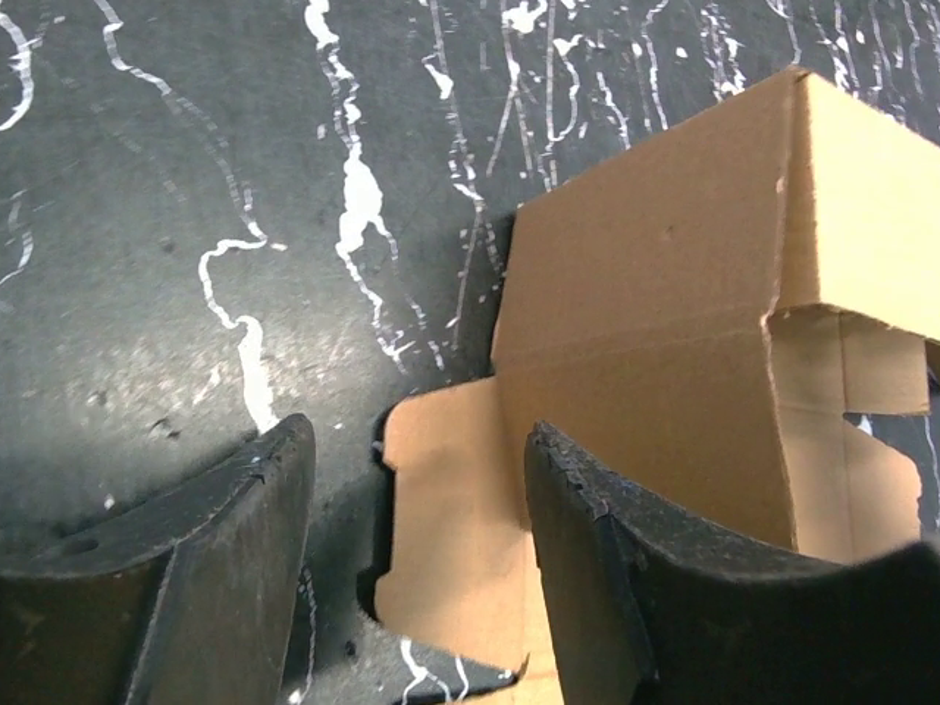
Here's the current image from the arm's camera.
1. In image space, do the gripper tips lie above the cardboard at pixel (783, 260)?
No.
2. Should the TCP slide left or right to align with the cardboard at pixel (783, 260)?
Right.
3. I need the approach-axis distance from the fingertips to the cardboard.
Approx. 7 mm.
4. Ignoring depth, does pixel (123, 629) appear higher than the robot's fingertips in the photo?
No.
